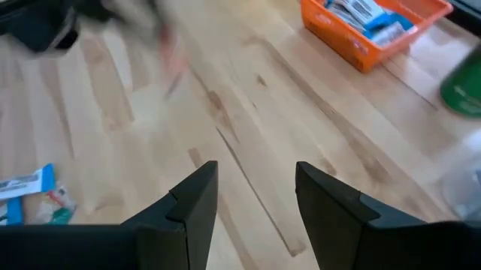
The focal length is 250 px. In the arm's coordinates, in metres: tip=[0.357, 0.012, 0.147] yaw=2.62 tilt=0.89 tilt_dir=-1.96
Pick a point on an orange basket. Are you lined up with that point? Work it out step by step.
Orange basket: at (423, 11)
Going straight down, the gripper lands at: (276, 229)
Gap right in the image ≈ 0.200 m
Gap up in the image ≈ 0.242 m
Image right, in the arm's axes = (cos(yaw), sin(yaw)) = (cos(2.62), sin(2.62)) = (-0.867, 0.498)
Image up, in the arm's axes = (-sin(yaw), cos(yaw)) = (-0.498, -0.867)
Move = gap right * image right + gap up * image up = 0.200 * (-0.867, 0.498) + 0.242 * (-0.498, -0.867) = (-0.294, -0.110) m
Goal = tip + move = (0.357, 0.012) + (-0.294, -0.110) = (0.063, -0.098) m
Length of the move = sqrt((-0.294)^2 + (-0.110)^2) = 0.314 m
Lined up (within 0.02 m)? 0.314 >= 0.02, so no
